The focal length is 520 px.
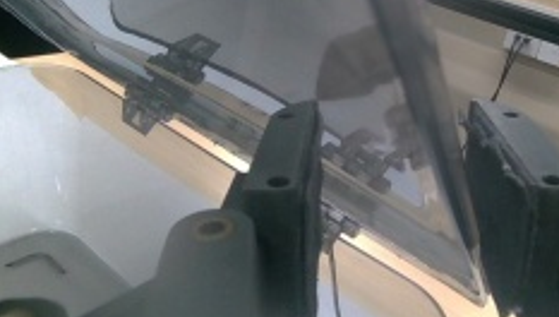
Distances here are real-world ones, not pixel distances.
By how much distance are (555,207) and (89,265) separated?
26.6cm

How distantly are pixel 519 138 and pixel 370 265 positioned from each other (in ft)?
0.332

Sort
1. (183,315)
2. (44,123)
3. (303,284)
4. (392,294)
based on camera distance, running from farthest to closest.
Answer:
1. (44,123)
2. (392,294)
3. (303,284)
4. (183,315)

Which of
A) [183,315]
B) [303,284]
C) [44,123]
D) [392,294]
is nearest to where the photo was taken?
[183,315]

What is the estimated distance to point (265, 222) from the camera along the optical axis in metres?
0.076

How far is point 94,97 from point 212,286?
8.72 inches

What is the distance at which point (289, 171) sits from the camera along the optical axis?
0.079m

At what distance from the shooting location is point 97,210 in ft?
0.963

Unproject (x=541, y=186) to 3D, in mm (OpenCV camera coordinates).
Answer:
(36, 4, 68)

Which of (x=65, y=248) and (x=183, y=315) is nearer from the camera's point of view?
(x=183, y=315)

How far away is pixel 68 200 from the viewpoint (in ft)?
1.006

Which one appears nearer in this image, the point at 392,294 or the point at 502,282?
the point at 502,282

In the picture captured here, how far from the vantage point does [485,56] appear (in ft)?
4.075

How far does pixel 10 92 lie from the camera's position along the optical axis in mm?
263

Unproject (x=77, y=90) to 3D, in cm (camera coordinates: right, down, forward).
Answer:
(-9.8, -3.4, 26.9)

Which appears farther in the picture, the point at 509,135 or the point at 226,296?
the point at 509,135

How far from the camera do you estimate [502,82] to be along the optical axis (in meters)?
1.234

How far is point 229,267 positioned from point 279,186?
18 mm

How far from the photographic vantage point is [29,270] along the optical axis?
0.284m

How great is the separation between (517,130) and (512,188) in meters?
0.013

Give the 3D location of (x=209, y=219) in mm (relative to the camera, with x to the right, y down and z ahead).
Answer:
(-9, 8, 73)

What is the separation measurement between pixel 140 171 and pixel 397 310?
14.0 centimetres

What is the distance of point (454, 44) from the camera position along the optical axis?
1290mm
